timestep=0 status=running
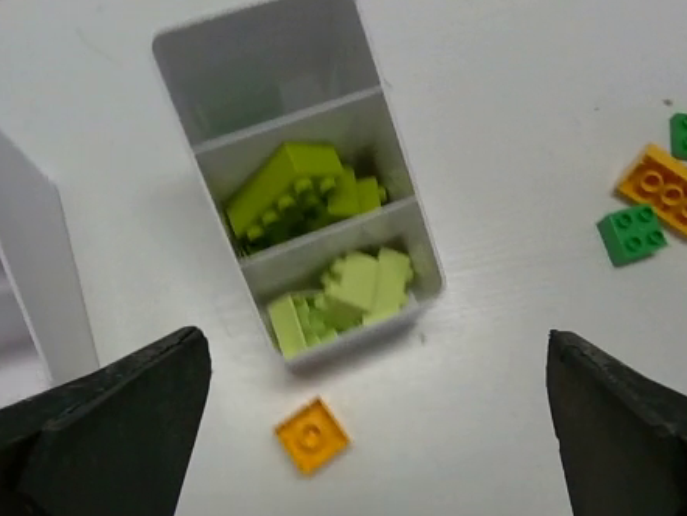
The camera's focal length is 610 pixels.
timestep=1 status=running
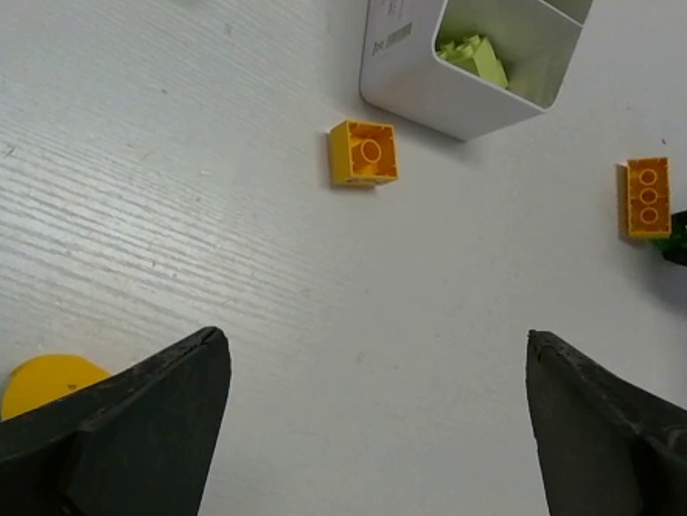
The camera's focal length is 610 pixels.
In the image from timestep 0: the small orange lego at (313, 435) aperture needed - 3.2 cm
